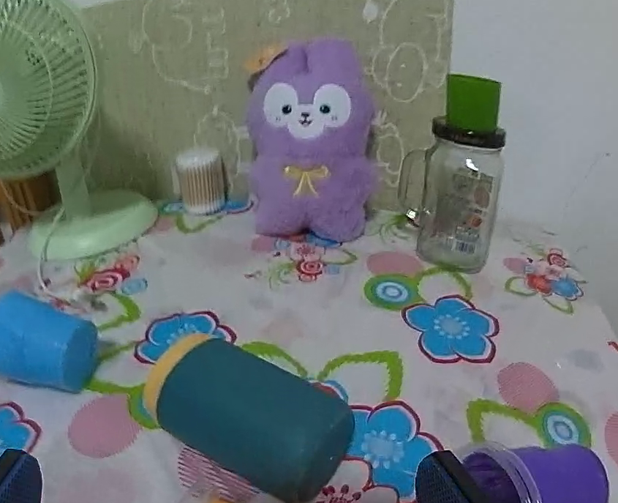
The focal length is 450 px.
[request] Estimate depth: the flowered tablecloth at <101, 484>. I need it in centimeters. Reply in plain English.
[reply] Approximately 21.6 cm.
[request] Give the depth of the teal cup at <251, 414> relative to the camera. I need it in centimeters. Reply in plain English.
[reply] Looks like 21.5 cm.
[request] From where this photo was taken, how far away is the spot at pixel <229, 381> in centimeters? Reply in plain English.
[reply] The depth is 22.8 cm.
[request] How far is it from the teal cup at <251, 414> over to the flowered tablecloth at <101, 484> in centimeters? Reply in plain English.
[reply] My estimate is 10.5 cm.
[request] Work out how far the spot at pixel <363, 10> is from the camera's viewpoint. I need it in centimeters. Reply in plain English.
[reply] It's roughly 46.9 cm from the lens.
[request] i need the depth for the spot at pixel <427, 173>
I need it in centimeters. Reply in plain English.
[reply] 42.5 cm from the camera.
